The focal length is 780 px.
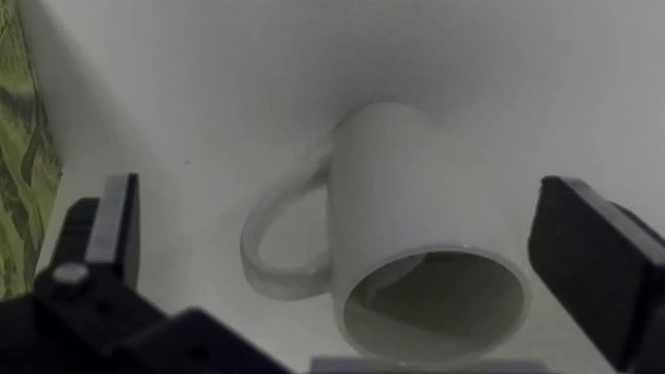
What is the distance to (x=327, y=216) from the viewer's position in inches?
12.69

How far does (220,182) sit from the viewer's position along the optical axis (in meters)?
0.380

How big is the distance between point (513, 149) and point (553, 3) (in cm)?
7.8

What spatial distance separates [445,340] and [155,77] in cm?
16.1

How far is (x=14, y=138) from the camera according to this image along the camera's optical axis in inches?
11.54

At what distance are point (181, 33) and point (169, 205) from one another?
102 millimetres

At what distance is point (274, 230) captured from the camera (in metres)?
0.334

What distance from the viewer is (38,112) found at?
0.325m

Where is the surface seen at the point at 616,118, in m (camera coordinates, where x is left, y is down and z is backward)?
(-0.127, -0.032, -0.377)

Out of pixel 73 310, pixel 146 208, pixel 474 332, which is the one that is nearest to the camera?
pixel 73 310

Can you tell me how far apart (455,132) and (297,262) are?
9.8 cm

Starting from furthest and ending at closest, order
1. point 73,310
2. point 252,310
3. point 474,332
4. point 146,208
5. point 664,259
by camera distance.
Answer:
1. point 252,310
2. point 146,208
3. point 474,332
4. point 664,259
5. point 73,310

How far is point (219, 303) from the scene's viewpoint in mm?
444

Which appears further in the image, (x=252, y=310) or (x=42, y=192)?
(x=252, y=310)

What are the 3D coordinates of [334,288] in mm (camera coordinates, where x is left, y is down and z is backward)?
(0, 37, -288)

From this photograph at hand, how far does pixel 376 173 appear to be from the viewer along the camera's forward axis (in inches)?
12.01

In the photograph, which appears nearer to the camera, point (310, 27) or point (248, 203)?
point (310, 27)

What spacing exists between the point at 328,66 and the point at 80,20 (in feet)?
0.357

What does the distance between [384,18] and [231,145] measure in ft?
0.309

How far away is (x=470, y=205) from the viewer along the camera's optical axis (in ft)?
0.939

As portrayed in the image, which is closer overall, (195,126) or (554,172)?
(195,126)

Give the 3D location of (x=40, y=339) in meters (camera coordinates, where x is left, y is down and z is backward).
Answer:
(0.041, 0.022, -0.107)

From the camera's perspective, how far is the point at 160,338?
95mm
